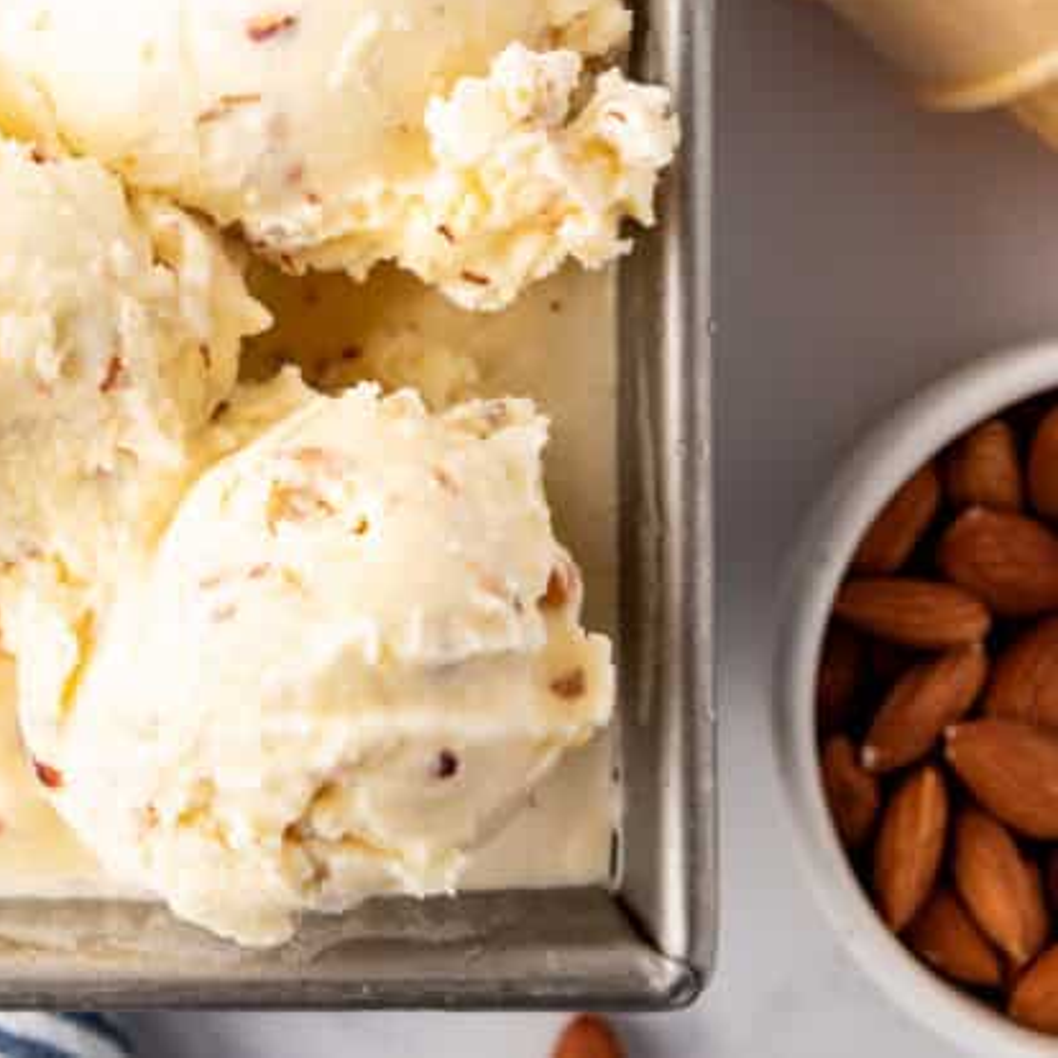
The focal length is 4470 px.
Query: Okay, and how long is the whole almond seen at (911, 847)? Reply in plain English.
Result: It's 2.1 centimetres long.
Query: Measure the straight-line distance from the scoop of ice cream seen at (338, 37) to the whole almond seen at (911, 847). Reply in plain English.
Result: Estimated: 14.4 centimetres.
